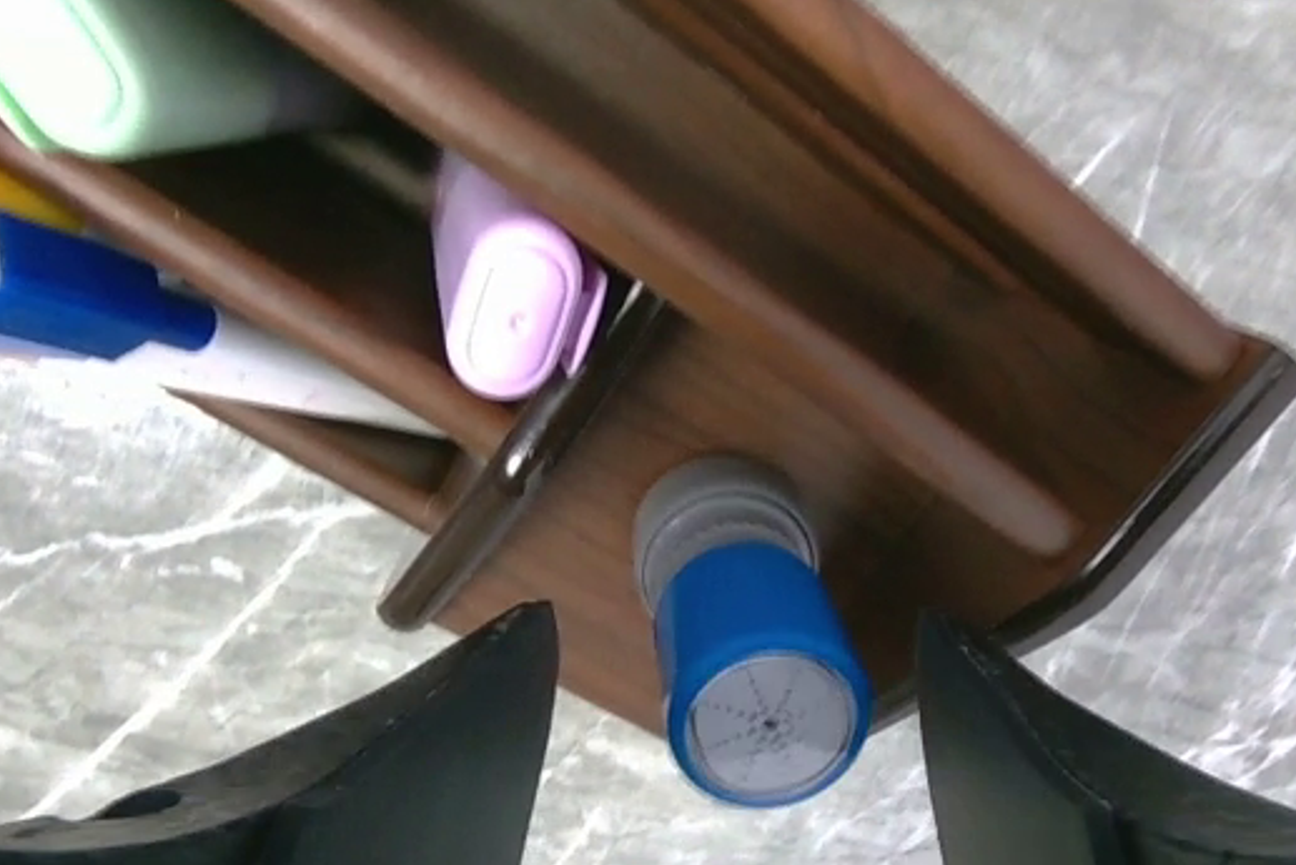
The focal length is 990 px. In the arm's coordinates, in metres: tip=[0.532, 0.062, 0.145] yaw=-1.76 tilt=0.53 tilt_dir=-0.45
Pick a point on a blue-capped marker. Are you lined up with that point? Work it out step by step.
Blue-capped marker: at (765, 685)
Going straight down, the gripper lands at: (730, 626)
Error right in the image ≈ 0.003 m
Error up in the image ≈ -0.001 m
Image right, in the arm's axes = (cos(yaw), sin(yaw)) = (cos(-1.76), sin(-1.76)) = (-0.188, -0.982)
Image up, in the arm's axes = (-sin(yaw), cos(yaw)) = (0.982, -0.188)
Move = error right * image right + error up * image up = 0.003 * (-0.188, -0.982) + (-0.001) * (0.982, -0.188) = (-0.002, -0.003) m
Goal = tip + move = (0.532, 0.062) + (-0.002, -0.003) = (0.530, 0.059) m
Length of the move = sqrt((-0.002)^2 + (-0.003)^2) = 0.004 m
Lined up (within 0.02 m)? 0.004 < 0.02, so yes
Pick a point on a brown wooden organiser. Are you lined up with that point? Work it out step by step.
Brown wooden organiser: at (993, 397)
Going straight down, the gripper lands at: (730, 626)
Error right in the image ≈ 0.057 m
Error up in the image ≈ 0.021 m
Image right, in the arm's axes = (cos(yaw), sin(yaw)) = (cos(-1.76), sin(-1.76)) = (-0.188, -0.982)
Image up, in the arm's axes = (-sin(yaw), cos(yaw)) = (0.982, -0.188)
Move = error right * image right + error up * image up = 0.057 * (-0.188, -0.982) + 0.021 * (0.982, -0.188) = (0.010, -0.060) m
Goal = tip + move = (0.532, 0.062) + (0.010, -0.060) = (0.542, 0.002) m
Length of the move = sqrt(0.010^2 + (-0.060)^2) = 0.061 m
Lined up (within 0.02 m)? 0.061 >= 0.02, so no
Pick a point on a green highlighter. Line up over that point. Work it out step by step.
Green highlighter: at (104, 56)
Going straight down, the gripper lands at: (730, 626)
Error right in the image ≈ -0.068 m
Error up in the image ≈ 0.079 m
Image right, in the arm's axes = (cos(yaw), sin(yaw)) = (cos(-1.76), sin(-1.76)) = (-0.188, -0.982)
Image up, in the arm's axes = (-sin(yaw), cos(yaw)) = (0.982, -0.188)
Move = error right * image right + error up * image up = -0.068 * (-0.188, -0.982) + 0.079 * (0.982, -0.188) = (0.090, 0.052) m
Goal = tip + move = (0.532, 0.062) + (0.090, 0.052) = (0.622, 0.114) m
Length of the move = sqrt(0.090^2 + 0.052^2) = 0.104 m
Lined up already (within 0.02 m)? 0.104 >= 0.02, so no
